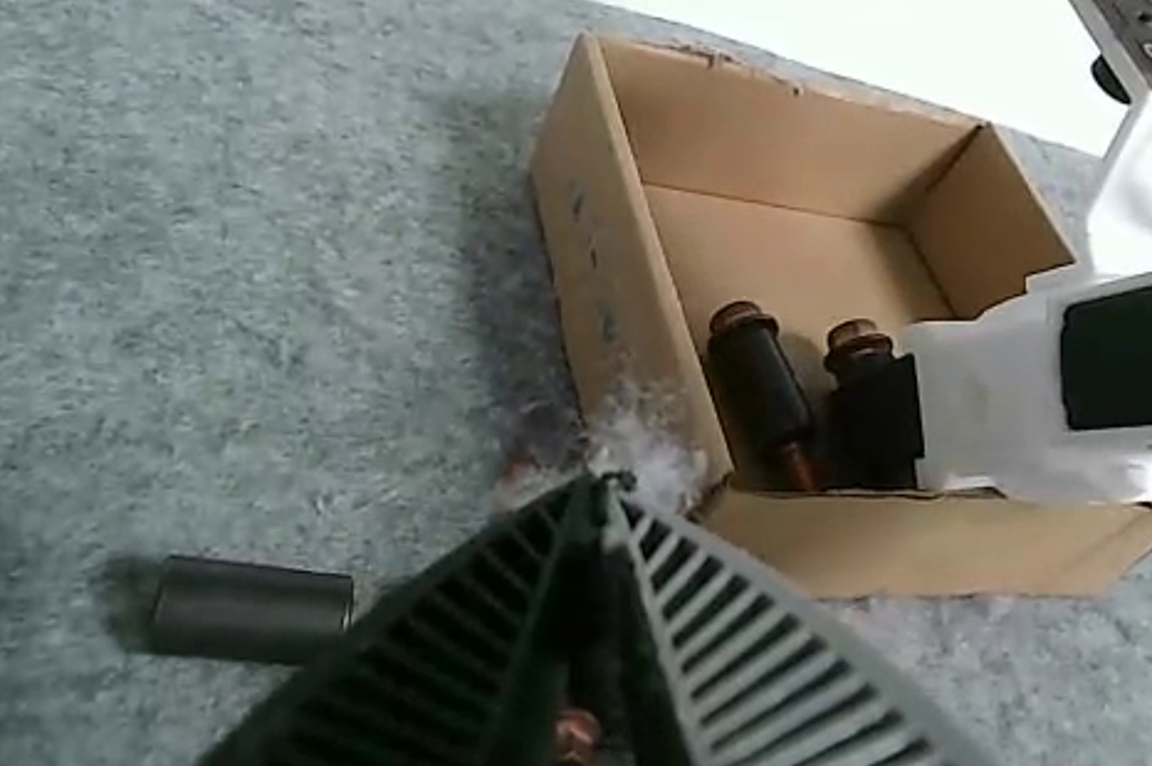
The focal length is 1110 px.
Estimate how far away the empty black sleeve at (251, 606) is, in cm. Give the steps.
Real size ≈ 1.7 cm
Edge pixels: (245, 661), (256, 565)
Size in the image = √((256 - 245)² + (661 - 565)²) = 97 px
Depth = focal length · real size / size in the image = 1110 · 1.7 / 97 = 19.5 cm
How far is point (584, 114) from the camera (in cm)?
30.8
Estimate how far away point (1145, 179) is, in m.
0.239
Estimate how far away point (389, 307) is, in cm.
28.9
